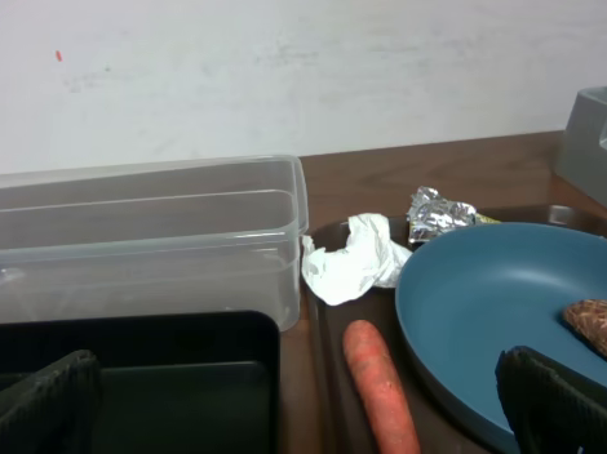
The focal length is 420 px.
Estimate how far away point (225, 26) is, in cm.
52.3
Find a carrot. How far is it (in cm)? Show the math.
Pixel: (373, 374)
Edge pixels: (361, 396), (399, 382)
Span in pixels = √((399 - 361)² + (396 - 382)²) = 40 px
Actual span ≈ 2.5 cm
Depth = focal length × actual span / span in pixels = 420 × 2.5 / 40 = 26.2 cm
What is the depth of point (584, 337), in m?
0.288
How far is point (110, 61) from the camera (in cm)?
52.6
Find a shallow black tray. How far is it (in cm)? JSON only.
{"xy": [187, 364], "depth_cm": 29.5}
